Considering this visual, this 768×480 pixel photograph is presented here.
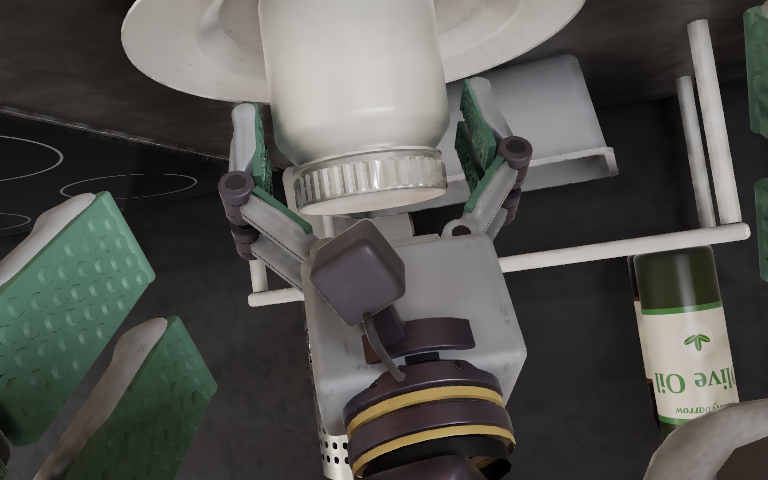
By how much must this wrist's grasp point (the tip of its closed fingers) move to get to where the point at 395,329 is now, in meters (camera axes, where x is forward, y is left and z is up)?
(0.116, 0.005, -0.034)

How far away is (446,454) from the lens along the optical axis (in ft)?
0.765

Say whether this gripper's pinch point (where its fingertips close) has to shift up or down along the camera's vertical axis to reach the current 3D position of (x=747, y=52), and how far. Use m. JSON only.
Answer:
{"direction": "up", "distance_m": 0.027}

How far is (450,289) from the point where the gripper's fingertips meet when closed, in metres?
0.143

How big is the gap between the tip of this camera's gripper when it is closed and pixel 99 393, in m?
0.068

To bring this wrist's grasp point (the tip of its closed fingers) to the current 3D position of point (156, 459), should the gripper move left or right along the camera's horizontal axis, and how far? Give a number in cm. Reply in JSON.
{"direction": "left", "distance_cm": 5.1}

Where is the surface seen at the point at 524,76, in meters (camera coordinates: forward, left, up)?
(0.533, -0.110, 0.128)

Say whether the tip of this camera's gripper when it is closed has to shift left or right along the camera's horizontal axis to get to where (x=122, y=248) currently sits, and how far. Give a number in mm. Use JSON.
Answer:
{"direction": "left", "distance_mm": 59}

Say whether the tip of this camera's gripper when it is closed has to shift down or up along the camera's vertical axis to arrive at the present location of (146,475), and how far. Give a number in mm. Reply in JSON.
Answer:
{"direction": "down", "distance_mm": 44}

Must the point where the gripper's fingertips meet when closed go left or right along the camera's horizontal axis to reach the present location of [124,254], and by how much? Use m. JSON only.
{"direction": "left", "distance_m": 0.058}

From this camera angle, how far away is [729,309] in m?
0.716

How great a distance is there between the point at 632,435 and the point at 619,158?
304 millimetres

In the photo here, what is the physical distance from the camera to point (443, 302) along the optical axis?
0.266m

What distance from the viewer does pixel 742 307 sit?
71.2 centimetres

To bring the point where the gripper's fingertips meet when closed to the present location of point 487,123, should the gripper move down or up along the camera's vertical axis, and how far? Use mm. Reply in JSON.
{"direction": "up", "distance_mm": 54}

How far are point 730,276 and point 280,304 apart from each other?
53.5 cm

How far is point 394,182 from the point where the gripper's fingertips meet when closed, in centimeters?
18.6

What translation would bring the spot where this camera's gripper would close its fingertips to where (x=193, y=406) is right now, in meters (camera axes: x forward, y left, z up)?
(0.012, 0.048, -0.036)

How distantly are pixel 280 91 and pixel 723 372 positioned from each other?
405mm

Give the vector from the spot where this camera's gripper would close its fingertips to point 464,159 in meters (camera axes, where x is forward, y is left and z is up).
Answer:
(0.237, -0.034, 0.041)
